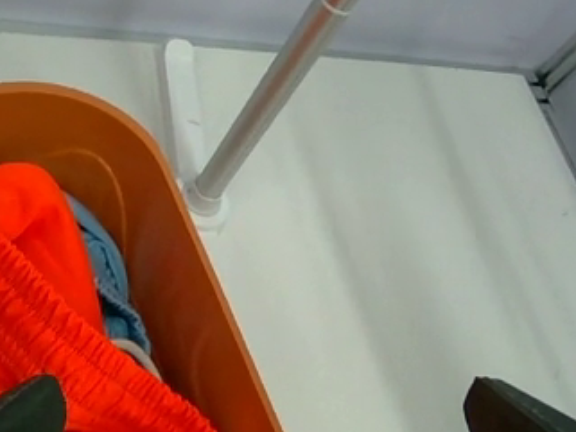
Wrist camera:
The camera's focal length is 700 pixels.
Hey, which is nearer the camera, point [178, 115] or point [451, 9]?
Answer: point [178, 115]
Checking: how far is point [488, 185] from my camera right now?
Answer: 0.824 m
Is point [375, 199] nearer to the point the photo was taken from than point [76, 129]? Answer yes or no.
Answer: no
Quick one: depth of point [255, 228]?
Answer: 0.649 m
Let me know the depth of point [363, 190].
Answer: 0.733 m
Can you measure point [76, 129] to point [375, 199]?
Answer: 0.367 m
